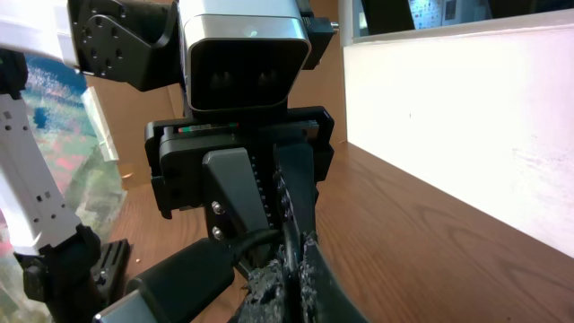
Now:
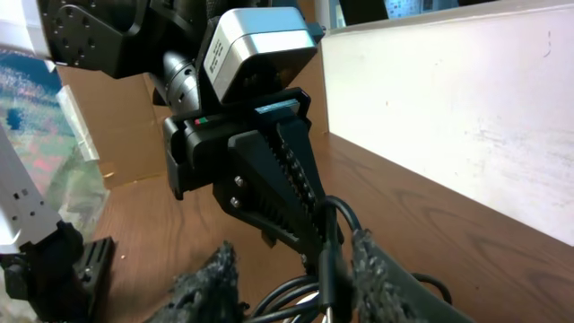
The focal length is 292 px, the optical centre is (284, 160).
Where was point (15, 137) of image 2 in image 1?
[40, 136]
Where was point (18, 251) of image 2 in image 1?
[37, 253]
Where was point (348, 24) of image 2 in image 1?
[372, 33]
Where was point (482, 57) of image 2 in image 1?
[518, 72]
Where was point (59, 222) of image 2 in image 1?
[78, 226]
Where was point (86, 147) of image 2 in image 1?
[106, 147]
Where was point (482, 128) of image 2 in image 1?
[515, 147]
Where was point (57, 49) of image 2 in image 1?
[85, 59]
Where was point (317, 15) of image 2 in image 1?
[341, 22]
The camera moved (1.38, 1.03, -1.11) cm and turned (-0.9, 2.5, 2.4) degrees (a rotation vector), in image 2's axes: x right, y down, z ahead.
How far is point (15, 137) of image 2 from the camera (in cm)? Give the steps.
Match in image 1: (40, 136)
Lens distortion: small
Without the rotation = (40, 136) rotated by (0.9, -2.5, -2.4) degrees = (16, 141)
Disparity in y = 141 - 137 = 4 px, too small to triangulate
Depth by eye ≈ 83.6 cm
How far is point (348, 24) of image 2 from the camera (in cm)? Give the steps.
Match in image 1: (372, 33)
Lens distortion: small
Without the rotation = (372, 33) rotated by (0.9, -2.5, -2.4) degrees = (353, 26)
Disparity in x = 353 - 348 = 5 px, too small to triangulate
Depth by eye ≈ 94.7 cm
